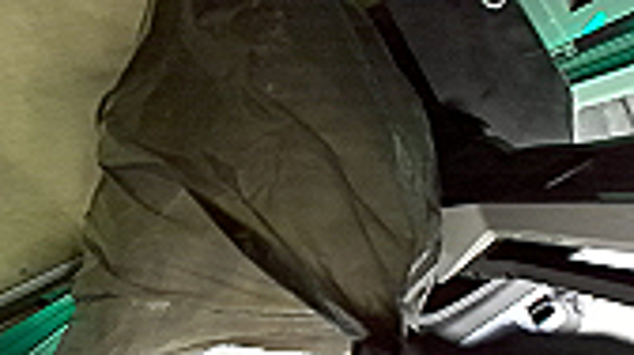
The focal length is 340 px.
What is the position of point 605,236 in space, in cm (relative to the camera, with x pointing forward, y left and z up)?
(18.7, -15.9, -3.2)

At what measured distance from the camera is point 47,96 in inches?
24.23

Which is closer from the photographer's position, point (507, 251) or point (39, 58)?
point (507, 251)

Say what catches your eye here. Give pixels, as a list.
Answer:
- bag [266, 160]

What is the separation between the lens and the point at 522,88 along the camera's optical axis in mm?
527

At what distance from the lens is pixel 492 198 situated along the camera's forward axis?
0.821ft

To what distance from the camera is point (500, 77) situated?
52.1cm

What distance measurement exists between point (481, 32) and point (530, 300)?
39.7cm

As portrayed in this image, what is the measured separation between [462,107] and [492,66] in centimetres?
9.4

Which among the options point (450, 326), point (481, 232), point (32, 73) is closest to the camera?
point (481, 232)

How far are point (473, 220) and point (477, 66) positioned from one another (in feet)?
1.14

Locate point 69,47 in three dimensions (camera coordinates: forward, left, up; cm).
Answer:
(63.2, 45.7, 24.1)

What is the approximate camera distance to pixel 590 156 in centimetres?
26.9

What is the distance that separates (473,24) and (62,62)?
719 millimetres

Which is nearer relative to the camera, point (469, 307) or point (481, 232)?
point (481, 232)

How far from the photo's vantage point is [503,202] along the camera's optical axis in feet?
0.78

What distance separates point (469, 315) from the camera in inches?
16.47

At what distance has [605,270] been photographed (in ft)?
0.71
